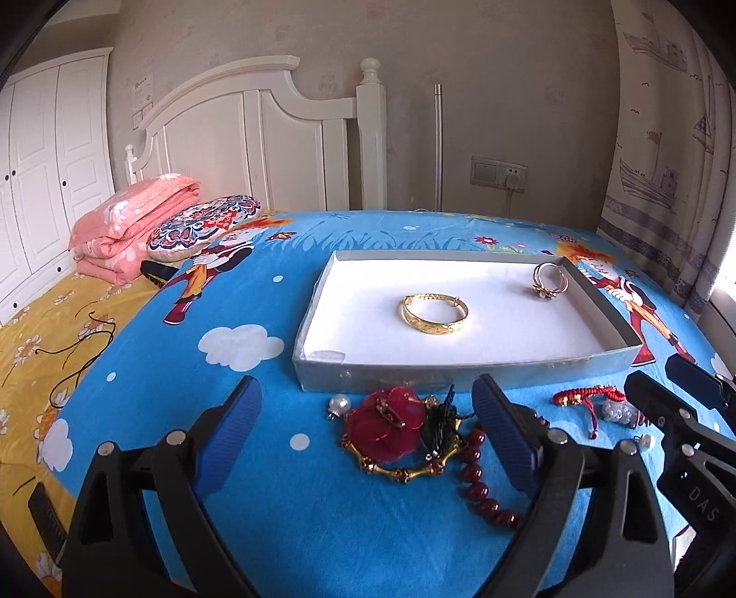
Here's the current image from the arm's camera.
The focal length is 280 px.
What's the z-distance of point (323,530) from the camera? No need to be exact. 112 millimetres
What's the z-distance of point (276,333) from the camera? No need to be exact. 249 millimetres
What's the z-distance of point (376,497) from the camera? No need to be exact. 129 millimetres
What's the z-distance of point (282,449) from the camera? No need to be exact. 154 millimetres
What's the z-distance of point (350,241) from the camera? No need to be exact. 422 millimetres
